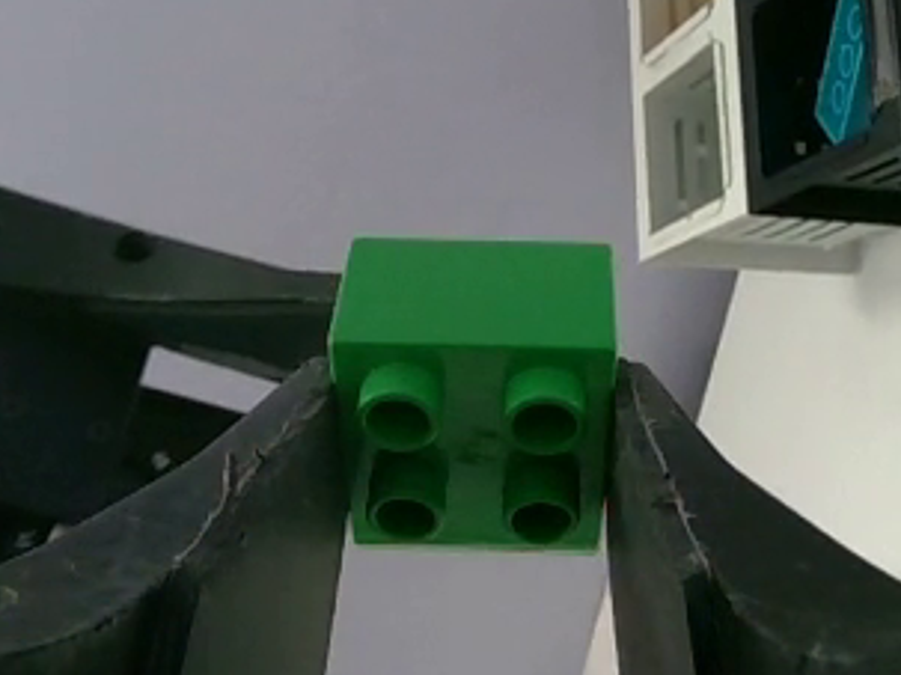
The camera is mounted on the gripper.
- For a 2 cm opening, is the small green plastic lego brick narrow enough?
- No.
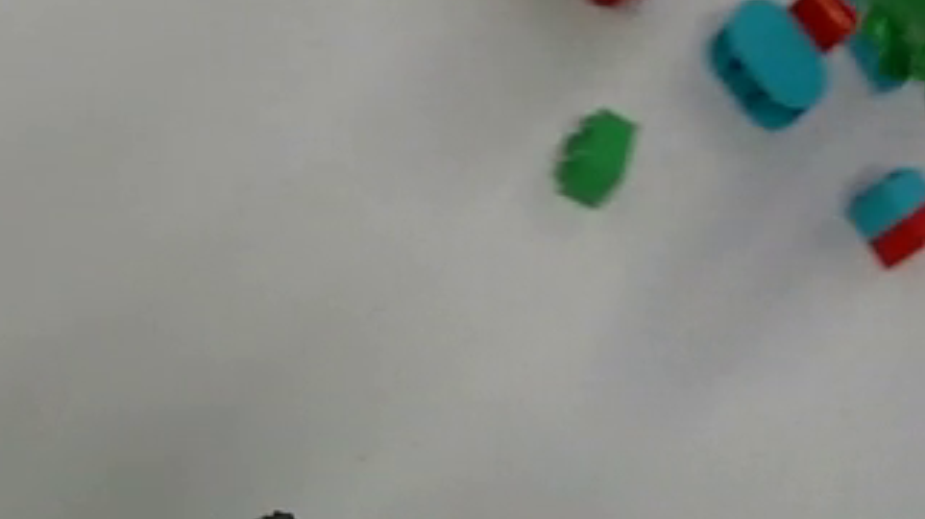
- For a 10 cm opening, is the cyan lego at (765, 64) narrow enough?
- Yes.
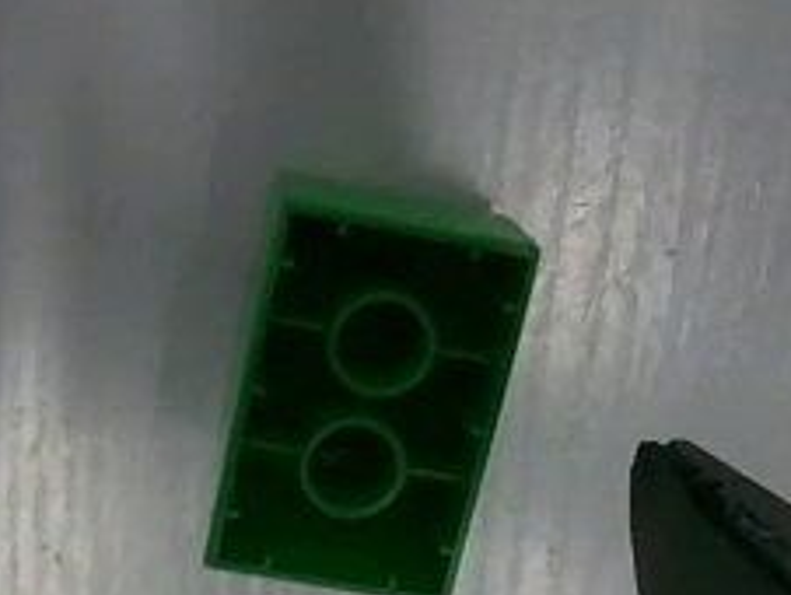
- For a 5 cm opening, is the green lego narrow enough?
- Yes.
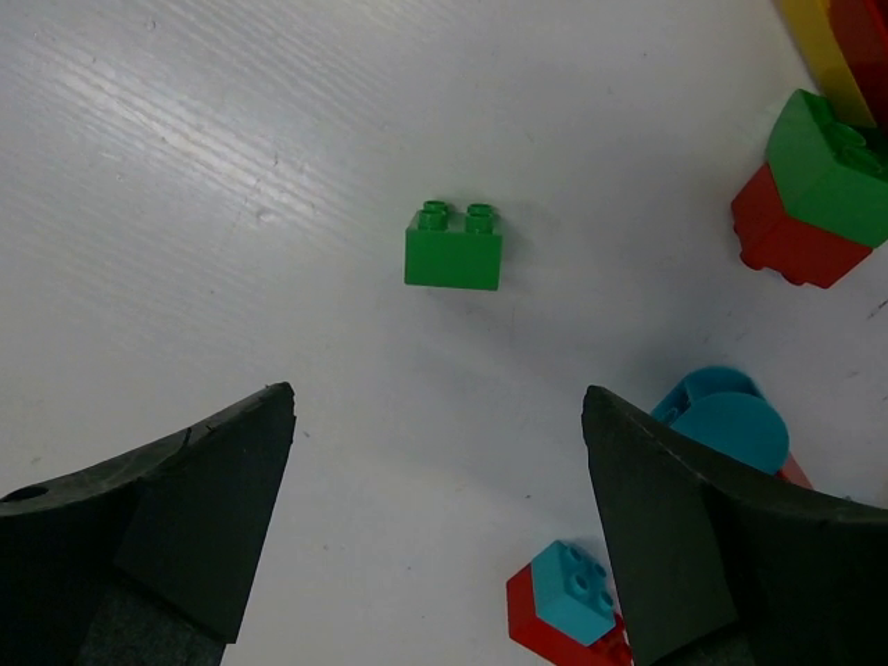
- For a 6 cm opening, is the loose green brick narrow enough?
- Yes.
